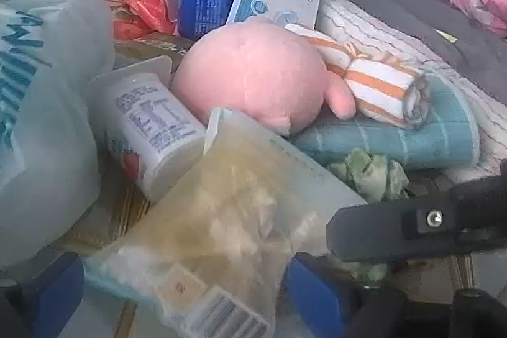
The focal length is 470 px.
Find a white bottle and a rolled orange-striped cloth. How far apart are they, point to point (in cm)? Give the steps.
White bottle: pixel (151, 127), depth ≈ 24.8 cm
Rolled orange-striped cloth: pixel (384, 87), depth ≈ 26.2 cm
Difference in the image plane ≈ 14.1 cm
Depth difference = 26.2 - 24.8 = 1.4 cm
Distance = √(difference in the image plane² + depth difference²) = √(14.1² + 1.4²) = 14.2 cm
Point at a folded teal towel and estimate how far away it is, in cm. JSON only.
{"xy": [418, 137], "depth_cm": 27.3}
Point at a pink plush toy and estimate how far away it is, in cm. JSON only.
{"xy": [253, 77], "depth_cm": 26.8}
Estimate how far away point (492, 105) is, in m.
0.304
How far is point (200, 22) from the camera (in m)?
0.378
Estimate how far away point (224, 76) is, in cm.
27.4
